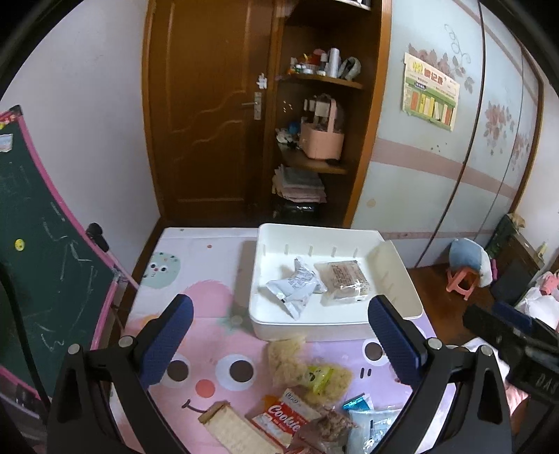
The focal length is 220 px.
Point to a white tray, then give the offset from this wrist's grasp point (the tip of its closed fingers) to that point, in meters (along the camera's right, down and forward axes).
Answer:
[335, 327], offset (0.090, 0.107, 0.179)

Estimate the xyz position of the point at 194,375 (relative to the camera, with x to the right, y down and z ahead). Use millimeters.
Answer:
(-141, 235, 289)

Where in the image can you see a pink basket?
(321, 139)

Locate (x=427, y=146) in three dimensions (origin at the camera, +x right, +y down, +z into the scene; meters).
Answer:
(0.769, -0.463, 0.834)

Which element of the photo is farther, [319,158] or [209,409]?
[319,158]

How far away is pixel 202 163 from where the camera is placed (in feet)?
4.687

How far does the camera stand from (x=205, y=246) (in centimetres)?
53.9

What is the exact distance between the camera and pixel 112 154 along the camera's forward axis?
0.855 m

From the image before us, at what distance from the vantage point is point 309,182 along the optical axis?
130.6 cm

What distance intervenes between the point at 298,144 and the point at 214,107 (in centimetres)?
62.8

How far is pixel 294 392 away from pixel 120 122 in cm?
142.3

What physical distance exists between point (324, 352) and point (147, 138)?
1.617 m

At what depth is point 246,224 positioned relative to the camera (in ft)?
5.637

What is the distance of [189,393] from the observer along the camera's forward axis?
261 millimetres

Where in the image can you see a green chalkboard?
(31, 244)

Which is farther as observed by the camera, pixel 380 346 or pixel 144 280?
pixel 144 280

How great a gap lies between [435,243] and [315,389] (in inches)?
61.99

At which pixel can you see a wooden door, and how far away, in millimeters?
(203, 115), 1209 millimeters

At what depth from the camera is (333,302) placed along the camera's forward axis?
0.435 meters

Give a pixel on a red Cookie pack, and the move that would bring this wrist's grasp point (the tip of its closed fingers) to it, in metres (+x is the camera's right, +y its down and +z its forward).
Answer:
[284, 419], offset (0.010, 0.219, 0.089)

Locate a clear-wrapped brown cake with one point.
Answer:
(346, 279)

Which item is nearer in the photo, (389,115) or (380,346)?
(380,346)

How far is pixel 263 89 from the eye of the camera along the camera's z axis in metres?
1.144
